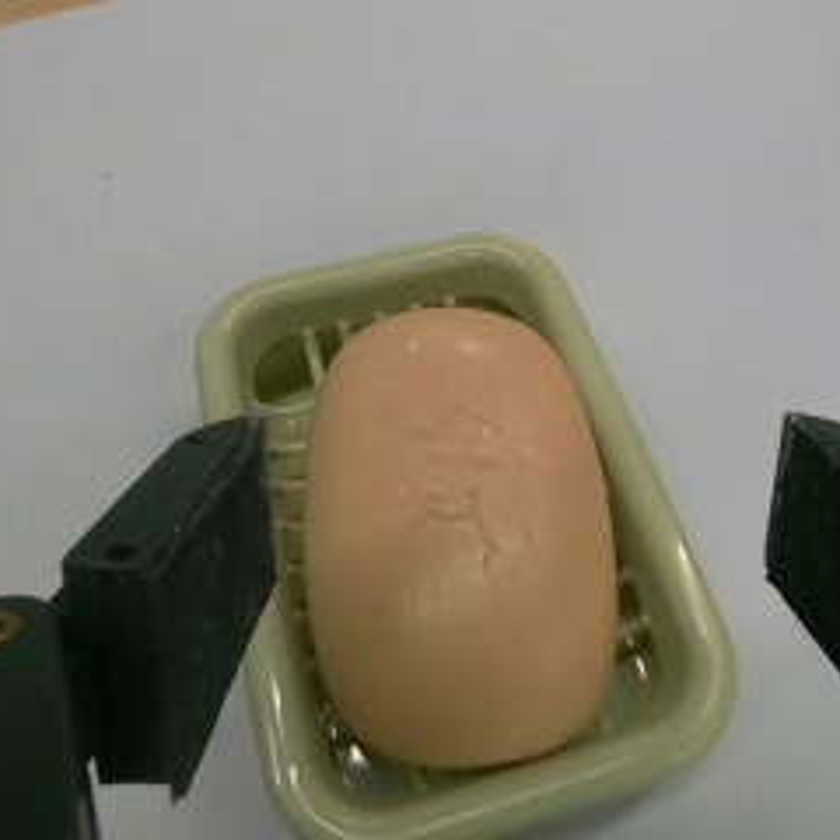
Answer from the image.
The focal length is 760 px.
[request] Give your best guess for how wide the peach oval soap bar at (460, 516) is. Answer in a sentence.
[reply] A grasp on the peach oval soap bar at (460, 516) requires a jaw opening of about 5.5 centimeters.
